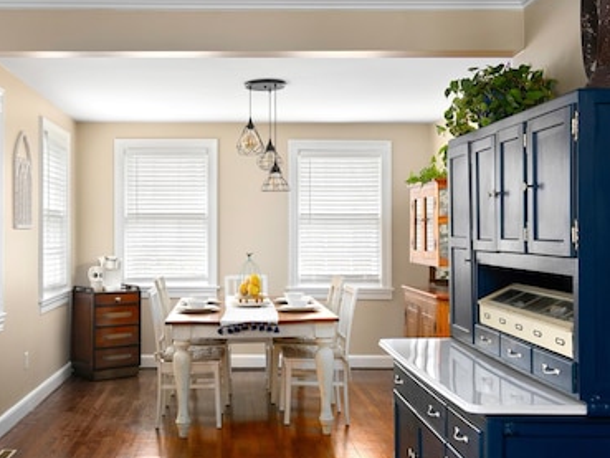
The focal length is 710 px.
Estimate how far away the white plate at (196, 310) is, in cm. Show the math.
Edges: (179, 309), (219, 310)
Real size ≈ 30.7 cm
Size in the image = √((219 − 179)² + (310 − 309)²) = 40 px
Distance = focal length × real size / size in the image = 710 × 30.7 / 40 = 544.9 cm
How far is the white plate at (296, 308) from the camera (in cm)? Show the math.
Edges: (277, 308), (316, 308)
Real size ≈ 31.0 cm
Size in the image = 316 − 277 = 39 px
Distance = focal length × real size / size in the image = 710 × 31.0 / 39 = 564.4 cm
